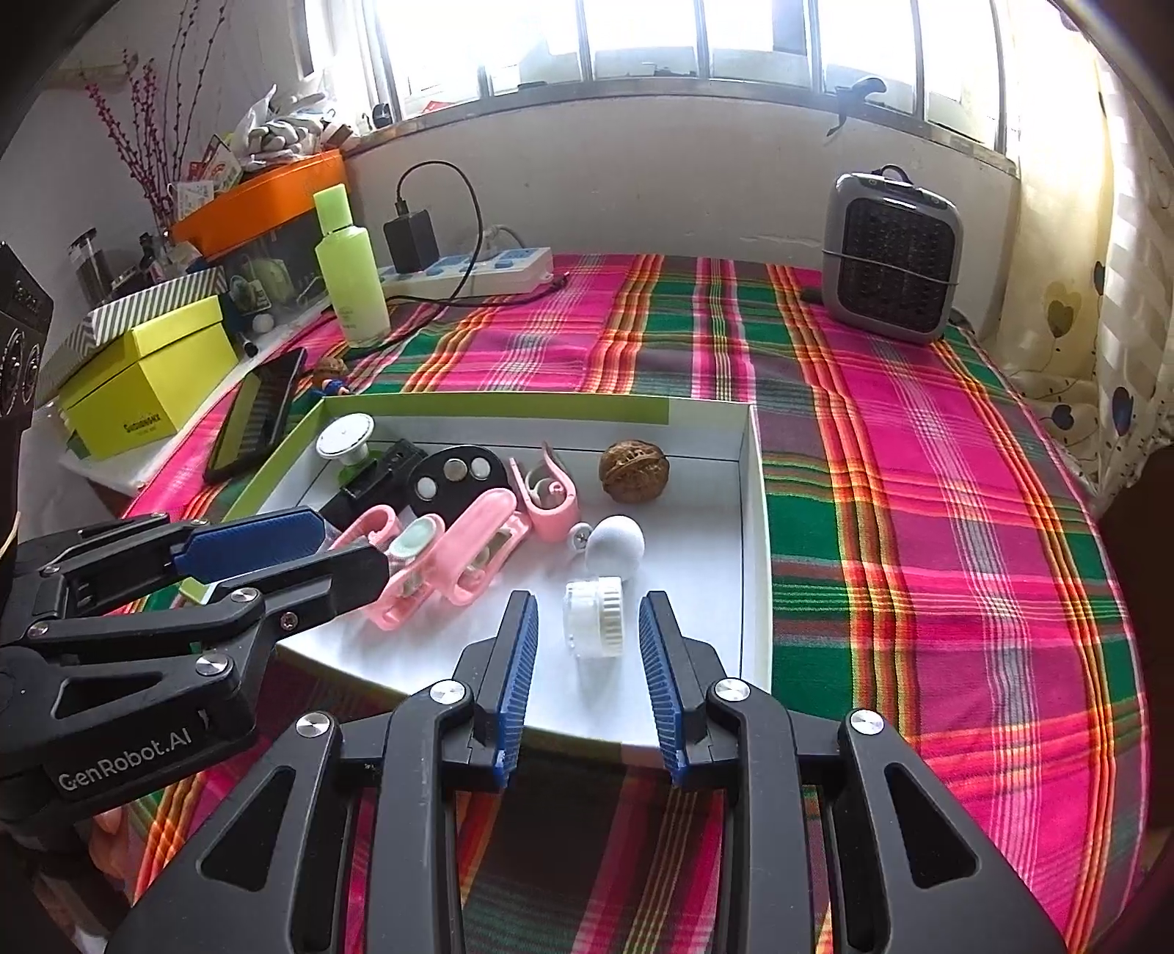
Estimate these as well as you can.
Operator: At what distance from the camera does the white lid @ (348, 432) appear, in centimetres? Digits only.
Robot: 21.1
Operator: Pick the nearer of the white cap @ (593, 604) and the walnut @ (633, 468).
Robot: white cap
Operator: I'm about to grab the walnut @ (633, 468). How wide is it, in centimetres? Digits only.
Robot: 3.0
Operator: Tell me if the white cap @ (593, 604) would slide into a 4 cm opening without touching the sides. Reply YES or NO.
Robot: YES
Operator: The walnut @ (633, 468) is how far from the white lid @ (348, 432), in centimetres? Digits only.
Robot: 14.6
